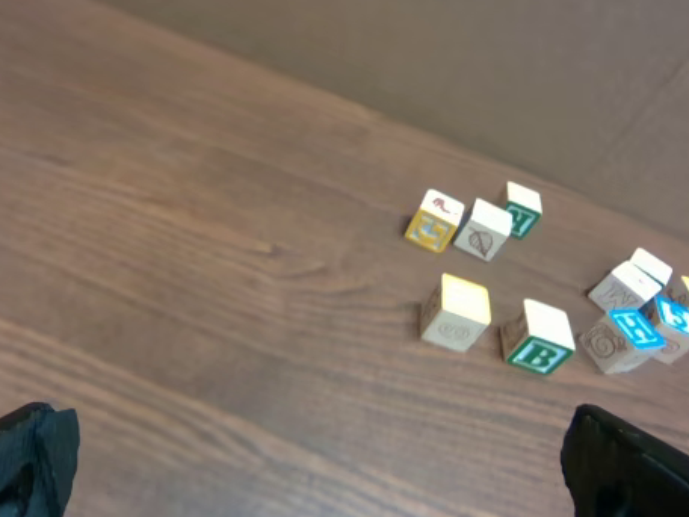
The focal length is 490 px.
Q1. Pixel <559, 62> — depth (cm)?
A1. About 47.5 centimeters.

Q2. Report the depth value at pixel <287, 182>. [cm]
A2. Roughly 38.2 centimeters.

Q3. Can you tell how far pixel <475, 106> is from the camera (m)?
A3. 0.519 meters from the camera.

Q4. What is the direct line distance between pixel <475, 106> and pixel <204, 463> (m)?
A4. The distance is about 0.441 meters.

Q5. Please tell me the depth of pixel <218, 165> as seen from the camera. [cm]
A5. I'd say 36.8 centimeters.

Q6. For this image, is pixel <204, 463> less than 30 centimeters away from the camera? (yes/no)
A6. Yes.

